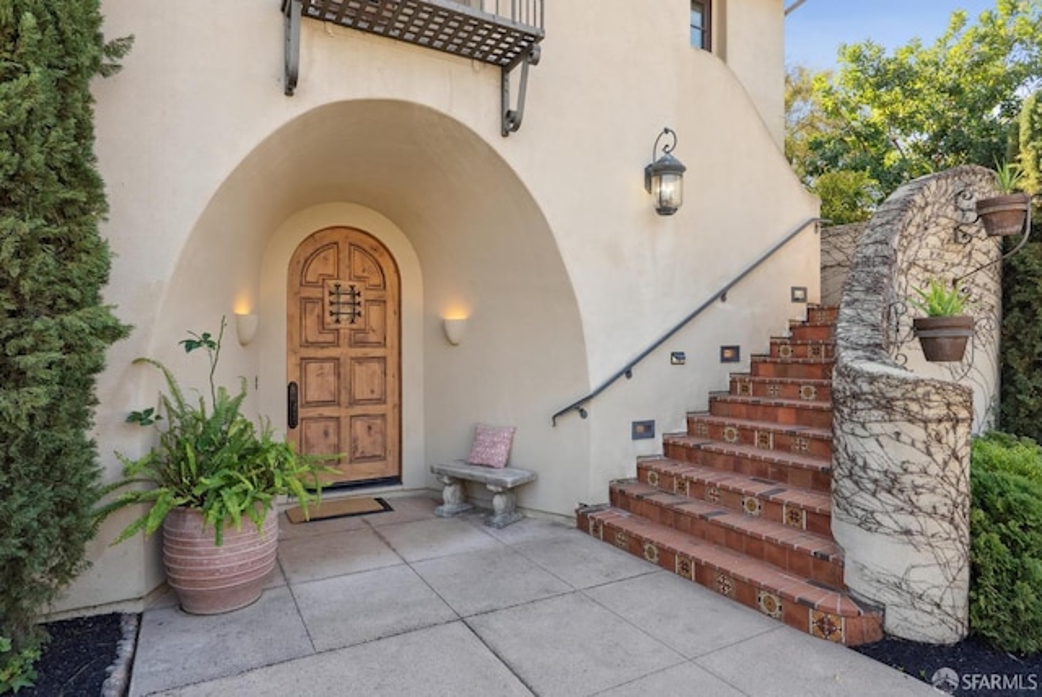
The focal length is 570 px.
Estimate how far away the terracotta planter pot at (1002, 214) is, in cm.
358.6
